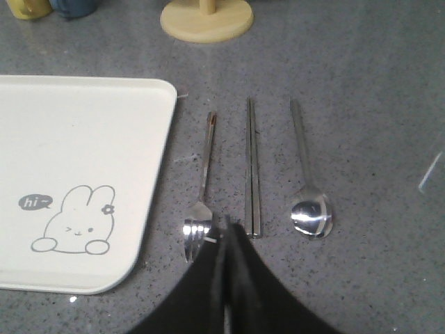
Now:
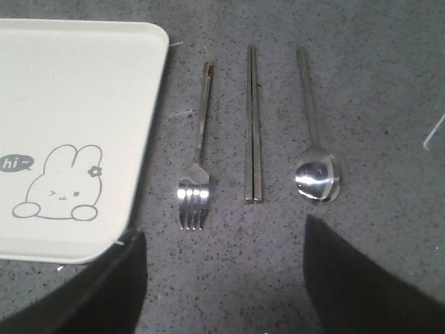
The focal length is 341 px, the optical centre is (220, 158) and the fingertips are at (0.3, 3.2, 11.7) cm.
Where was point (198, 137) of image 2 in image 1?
[202, 178]
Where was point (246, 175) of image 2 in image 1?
[246, 212]
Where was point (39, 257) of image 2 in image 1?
[55, 288]
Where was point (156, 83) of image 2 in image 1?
[164, 131]
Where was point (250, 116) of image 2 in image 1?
[249, 159]
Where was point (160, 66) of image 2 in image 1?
[169, 116]
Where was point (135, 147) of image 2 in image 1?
[145, 187]
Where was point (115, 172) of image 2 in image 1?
[126, 210]
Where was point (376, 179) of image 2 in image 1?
[366, 216]
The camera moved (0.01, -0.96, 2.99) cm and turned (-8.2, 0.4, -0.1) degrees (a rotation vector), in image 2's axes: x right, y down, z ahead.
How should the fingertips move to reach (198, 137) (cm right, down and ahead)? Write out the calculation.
Match in image 1: (202, 178)
Lens distortion: small
Without the rotation = (202, 178) rotated by (8.2, -0.4, 0.1) degrees = (200, 129)
Parallax in y = 129 - 137 = -8 px, too small to triangulate
Depth by eye ≈ 30.8 cm
Right of the camera = (x - centre x) · depth / focal length = (198 - 220) · 30.8 / 341 = -2.0 cm
Down from the camera = (y - centre y) · depth / focal length = (137 - 158) · 30.8 / 341 = -1.9 cm
Offset = (right, down, depth) - fingertips = (-2.0, -1.9, 30.8) - (0.3, 3.2, 11.7) = (-2.3, -5.1, 19.1) cm
Between the fingers? no
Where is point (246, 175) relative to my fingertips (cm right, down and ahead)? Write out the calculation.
Match in image 1: (246, 212)
Lens distortion: small
Without the rotation = (246, 212) rotated by (8.2, -0.4, 0.1) degrees = (243, 163)
Parallax in y = 163 - 175 = -12 px
Pixels from centre = 163 - 158 = 5 px
Depth = (focal length · move down - pixels from centre · move ahead) / parallax = (341 · (-0.96) - 5 · 2.99) / (-12) = (-327.36 - 14.95) / (-12) = -342.31 / (-12) = 28.5 cm
Right of the camera = (x - centre x) · depth / focal length = (246 - 220) · 28.5 / 341 = 2.2 cm
Down from the camera = (y - centre y) · depth / focal length = (175 - 158) · 28.5 / 341 = 1.4 cm
Offset = (right, down, depth) - fingertips = (2.2, 1.4, 28.5) - (0.3, 3.2, 11.7) = (1.9, -1.8, 16.8) cm
Between the fingers? no
